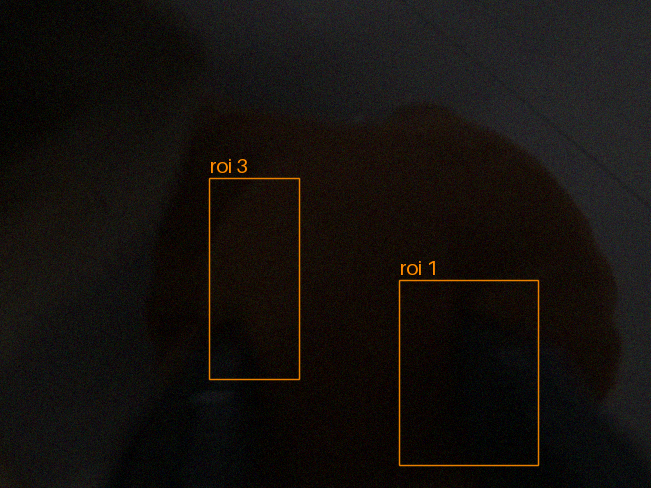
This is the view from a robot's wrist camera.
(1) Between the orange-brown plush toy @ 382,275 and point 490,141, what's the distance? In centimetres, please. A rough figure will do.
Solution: 4
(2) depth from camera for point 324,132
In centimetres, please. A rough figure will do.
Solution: 11
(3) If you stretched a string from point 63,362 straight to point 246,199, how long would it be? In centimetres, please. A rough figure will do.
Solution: 5
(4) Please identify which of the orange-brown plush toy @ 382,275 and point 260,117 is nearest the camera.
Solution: orange-brown plush toy @ 382,275
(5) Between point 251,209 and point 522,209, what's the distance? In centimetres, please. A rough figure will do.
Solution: 5
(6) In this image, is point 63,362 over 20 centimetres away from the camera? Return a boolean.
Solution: False
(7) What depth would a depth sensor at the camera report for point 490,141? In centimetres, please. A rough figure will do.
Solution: 11
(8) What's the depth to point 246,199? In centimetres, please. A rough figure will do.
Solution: 10
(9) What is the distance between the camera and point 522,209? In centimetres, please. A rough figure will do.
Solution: 10
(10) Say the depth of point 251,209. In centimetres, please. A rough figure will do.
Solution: 10
